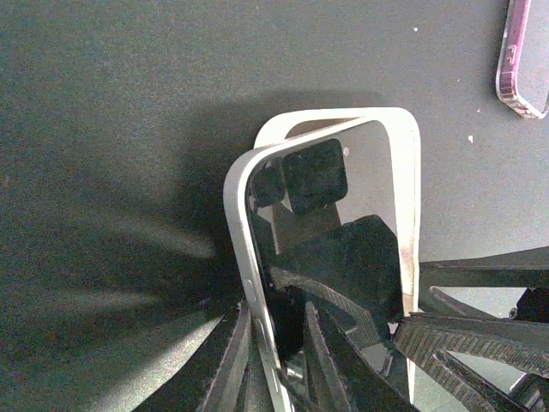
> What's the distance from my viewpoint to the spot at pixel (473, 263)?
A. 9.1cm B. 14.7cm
B
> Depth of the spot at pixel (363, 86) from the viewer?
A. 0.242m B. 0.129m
B
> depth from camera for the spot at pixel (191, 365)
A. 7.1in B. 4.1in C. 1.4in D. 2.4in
D
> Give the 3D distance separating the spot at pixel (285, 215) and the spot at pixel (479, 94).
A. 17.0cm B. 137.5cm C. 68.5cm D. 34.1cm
A
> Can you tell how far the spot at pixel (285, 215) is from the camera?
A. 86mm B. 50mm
A
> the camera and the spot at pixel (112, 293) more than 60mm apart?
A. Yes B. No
A
